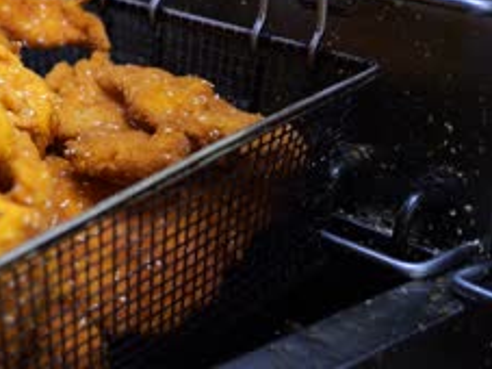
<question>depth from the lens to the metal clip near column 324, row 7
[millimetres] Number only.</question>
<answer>931</answer>
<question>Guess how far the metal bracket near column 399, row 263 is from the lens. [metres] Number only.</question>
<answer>0.867</answer>
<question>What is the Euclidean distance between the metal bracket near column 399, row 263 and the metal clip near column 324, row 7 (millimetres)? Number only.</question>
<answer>149</answer>
